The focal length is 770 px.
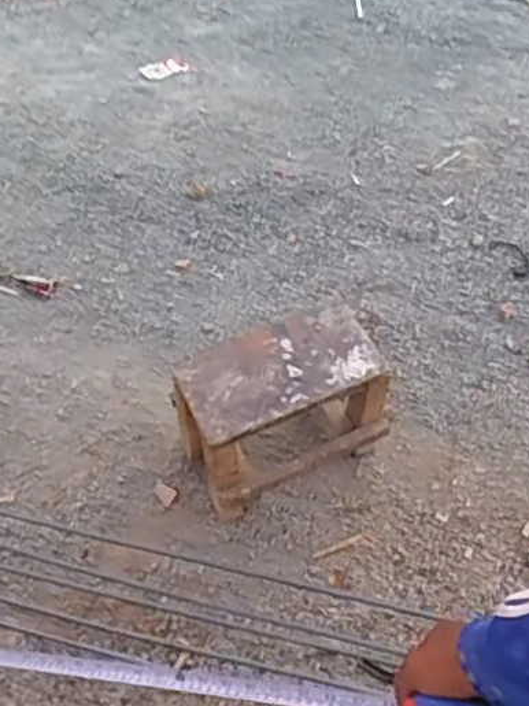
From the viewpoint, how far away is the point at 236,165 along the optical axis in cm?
196.0

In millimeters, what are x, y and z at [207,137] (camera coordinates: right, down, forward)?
(-147, -556, 2047)

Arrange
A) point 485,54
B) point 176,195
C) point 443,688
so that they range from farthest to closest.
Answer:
point 485,54 → point 176,195 → point 443,688

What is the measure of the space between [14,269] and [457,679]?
5.065 ft

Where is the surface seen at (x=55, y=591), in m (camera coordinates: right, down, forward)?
(-0.354, 0.404, 1.293)

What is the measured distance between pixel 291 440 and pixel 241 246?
546 millimetres

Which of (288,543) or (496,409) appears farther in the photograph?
(496,409)

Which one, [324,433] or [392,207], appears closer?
[324,433]

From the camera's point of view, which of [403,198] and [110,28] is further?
[110,28]

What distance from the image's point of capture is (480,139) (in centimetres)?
198.3

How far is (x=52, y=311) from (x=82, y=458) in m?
0.390

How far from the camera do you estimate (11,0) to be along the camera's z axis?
2490mm

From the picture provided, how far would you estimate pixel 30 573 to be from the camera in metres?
1.287

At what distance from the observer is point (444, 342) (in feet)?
5.216

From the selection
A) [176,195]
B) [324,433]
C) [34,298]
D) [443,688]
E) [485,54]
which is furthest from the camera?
[485,54]

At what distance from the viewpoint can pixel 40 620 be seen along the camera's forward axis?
1.248 m

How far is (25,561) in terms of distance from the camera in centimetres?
130.4

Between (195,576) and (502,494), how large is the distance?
563 mm

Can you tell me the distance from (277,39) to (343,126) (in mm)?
408

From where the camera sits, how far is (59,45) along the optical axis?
7.672 feet

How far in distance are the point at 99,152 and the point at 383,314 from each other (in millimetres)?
911

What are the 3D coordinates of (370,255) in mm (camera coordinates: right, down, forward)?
(242, -221, 1769)

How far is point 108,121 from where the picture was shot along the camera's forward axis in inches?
83.01
